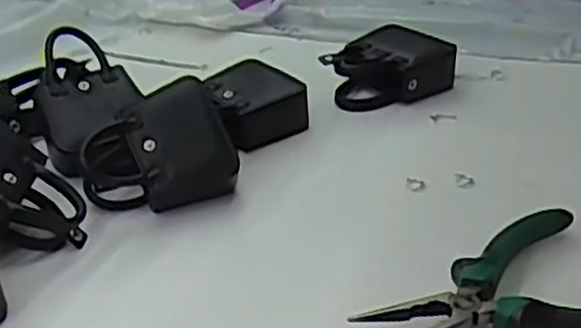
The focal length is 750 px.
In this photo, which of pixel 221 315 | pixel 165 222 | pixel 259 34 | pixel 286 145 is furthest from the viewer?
pixel 259 34

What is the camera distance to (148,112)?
48.8 cm

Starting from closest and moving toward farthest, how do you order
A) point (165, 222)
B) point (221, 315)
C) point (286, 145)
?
1. point (221, 315)
2. point (165, 222)
3. point (286, 145)

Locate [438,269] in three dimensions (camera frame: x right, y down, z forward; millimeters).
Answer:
(95, 68, 486)

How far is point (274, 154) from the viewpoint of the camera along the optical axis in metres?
0.539

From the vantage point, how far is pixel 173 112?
483mm

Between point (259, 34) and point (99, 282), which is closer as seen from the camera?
point (99, 282)

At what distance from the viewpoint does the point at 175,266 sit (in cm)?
45.3

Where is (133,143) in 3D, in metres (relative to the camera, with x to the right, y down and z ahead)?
(-0.101, -0.013, 0.477)

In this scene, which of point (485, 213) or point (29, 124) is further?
point (29, 124)

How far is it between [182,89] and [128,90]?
0.196 ft

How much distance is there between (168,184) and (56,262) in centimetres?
8.3

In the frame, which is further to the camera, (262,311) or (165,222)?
(165,222)

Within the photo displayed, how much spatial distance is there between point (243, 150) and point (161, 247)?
10.7 centimetres

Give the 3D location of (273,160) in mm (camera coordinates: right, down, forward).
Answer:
(-12, -3, 532)

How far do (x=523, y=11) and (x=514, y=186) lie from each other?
31.5 cm

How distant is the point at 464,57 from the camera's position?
67.0 centimetres

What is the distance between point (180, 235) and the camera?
476 millimetres

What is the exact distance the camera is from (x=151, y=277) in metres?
0.444

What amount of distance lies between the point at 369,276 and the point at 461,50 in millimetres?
270

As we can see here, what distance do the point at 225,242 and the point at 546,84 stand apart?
1.035ft

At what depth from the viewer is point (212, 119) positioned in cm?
48.4

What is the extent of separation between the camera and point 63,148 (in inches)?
19.72
